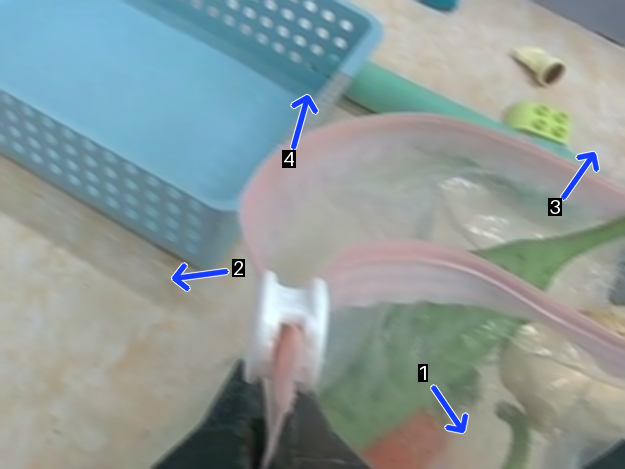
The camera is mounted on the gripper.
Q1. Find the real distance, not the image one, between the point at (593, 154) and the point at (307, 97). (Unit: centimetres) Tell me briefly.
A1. Somewhere around 24.1 cm.

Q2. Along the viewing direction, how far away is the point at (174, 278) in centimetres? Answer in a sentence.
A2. I'd estimate 50.0 cm.

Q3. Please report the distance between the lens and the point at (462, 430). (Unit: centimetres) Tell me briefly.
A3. Looks like 19.2 cm.

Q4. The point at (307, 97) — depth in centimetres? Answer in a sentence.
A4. The point at (307, 97) sits about 61.1 cm away.

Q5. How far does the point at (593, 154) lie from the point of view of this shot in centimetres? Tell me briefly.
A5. Depth: 65.0 cm.

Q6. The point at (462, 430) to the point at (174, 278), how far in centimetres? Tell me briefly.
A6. Looks like 33.4 cm.

